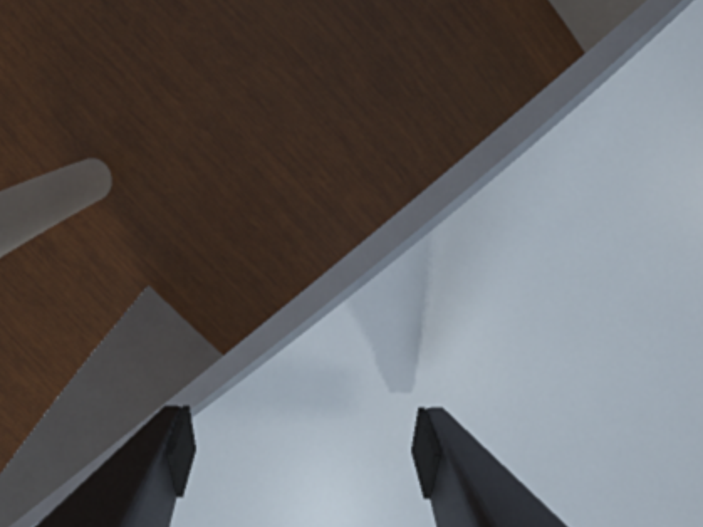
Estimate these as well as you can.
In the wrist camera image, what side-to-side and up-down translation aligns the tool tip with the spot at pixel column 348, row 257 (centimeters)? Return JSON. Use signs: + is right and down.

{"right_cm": 1.5, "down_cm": -4.0}

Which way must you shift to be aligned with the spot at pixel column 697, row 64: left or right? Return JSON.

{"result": "right"}

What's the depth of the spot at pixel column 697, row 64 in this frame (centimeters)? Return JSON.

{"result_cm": 10.5}

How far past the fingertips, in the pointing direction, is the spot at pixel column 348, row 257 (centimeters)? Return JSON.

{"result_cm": 4.2}

